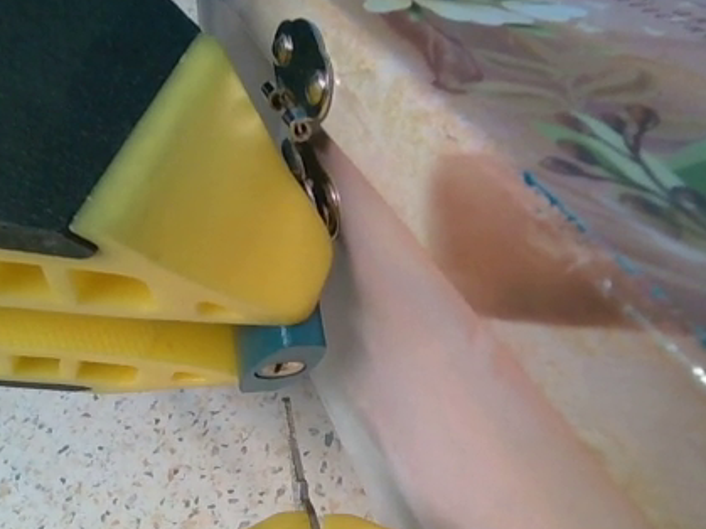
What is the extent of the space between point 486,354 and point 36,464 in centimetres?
19.8

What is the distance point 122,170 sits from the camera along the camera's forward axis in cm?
7.1

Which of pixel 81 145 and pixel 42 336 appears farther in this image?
pixel 42 336

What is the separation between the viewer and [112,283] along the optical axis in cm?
8.5

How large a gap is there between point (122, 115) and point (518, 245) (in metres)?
0.05

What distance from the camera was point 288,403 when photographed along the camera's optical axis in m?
0.21

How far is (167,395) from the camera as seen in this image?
8.97 inches

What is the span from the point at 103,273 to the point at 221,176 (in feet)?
0.07

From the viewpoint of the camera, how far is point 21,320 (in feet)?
0.34

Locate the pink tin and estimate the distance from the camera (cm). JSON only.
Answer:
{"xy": [580, 147], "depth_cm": 7.4}

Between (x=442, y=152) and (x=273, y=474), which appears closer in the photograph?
(x=442, y=152)

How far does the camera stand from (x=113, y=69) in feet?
0.25

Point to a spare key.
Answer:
[304,491]

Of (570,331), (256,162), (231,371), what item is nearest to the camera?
(570,331)

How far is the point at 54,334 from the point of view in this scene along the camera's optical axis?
104 millimetres

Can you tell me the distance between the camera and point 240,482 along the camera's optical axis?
0.20m

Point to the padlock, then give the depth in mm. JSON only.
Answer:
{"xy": [285, 349], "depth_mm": 102}

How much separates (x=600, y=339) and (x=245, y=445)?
0.541ft

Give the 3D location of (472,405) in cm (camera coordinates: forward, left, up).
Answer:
(8.6, -1.5, -1.8)

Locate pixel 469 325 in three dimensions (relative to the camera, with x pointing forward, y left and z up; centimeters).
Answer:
(8.1, -1.4, -0.8)
